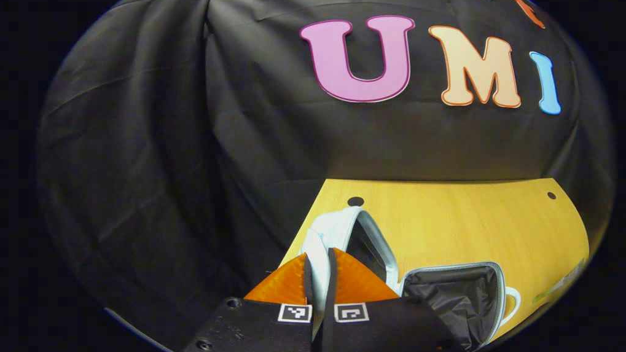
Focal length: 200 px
Q: How far would I have to move to get from the pale handle at (318, 247) to point (483, 175) in a straight line? (in millimetres) Roughly is fine. Number only.
A: 733
Q: Point (483, 175): how much farther than the pale handle at (318, 247)? (in millimetres) Roughly is fine. Number only.
A: 388
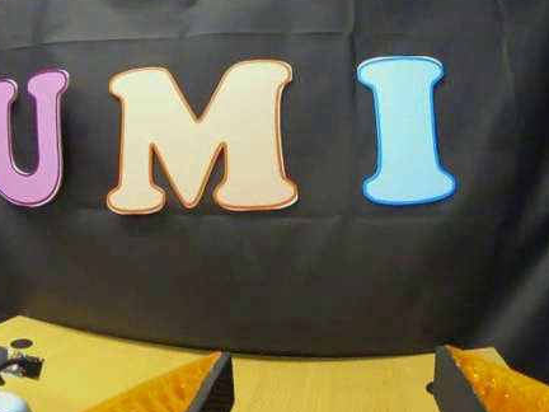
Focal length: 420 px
Q: How far would I have to move to get from point (511, 235) to point (17, 164) in a straight line? (in millimetres) Roughly is fine. Number only.
A: 1039
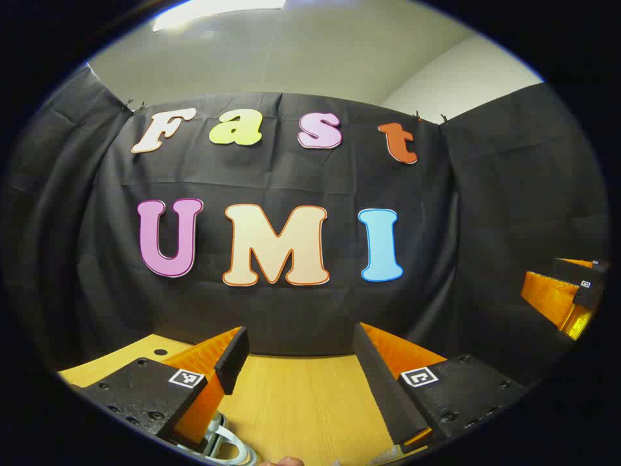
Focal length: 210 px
Q: How far would I have to move to get from point (249, 140) to point (270, 381) in a straight line? (in millimetres) Roughly is fine. Number only.
A: 935
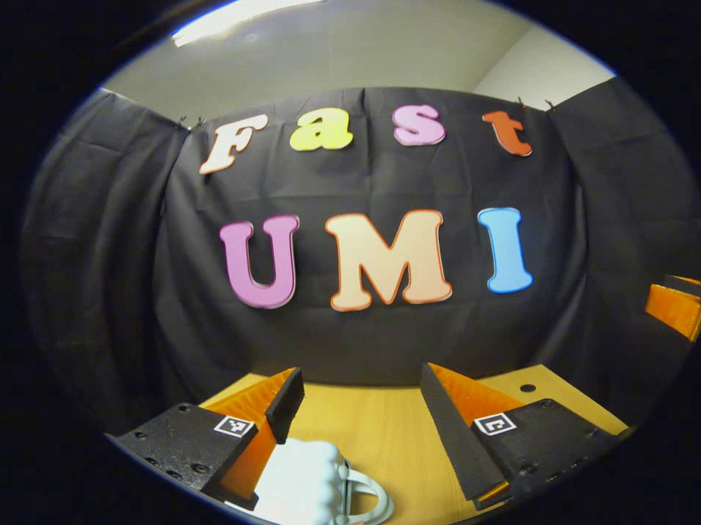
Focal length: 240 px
Q: How far would I have to move to get from the wooden table at (378, 438) to point (488, 283) in a straight line? (in millimetres) Roughly is fine. Number only.
A: 560
